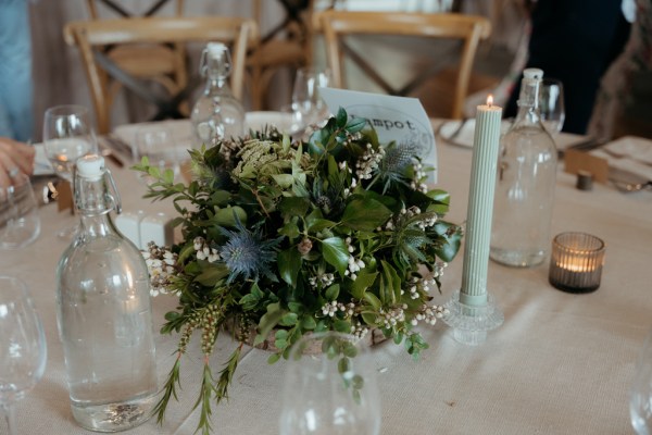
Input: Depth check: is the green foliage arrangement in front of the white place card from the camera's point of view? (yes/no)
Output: Yes.
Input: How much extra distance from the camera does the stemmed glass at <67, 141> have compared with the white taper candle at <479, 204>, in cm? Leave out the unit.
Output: 36
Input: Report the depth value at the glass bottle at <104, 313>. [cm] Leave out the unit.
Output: 113
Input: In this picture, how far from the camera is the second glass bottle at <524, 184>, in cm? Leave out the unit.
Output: 147
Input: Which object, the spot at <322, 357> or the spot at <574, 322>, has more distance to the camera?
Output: spot at <574, 322>
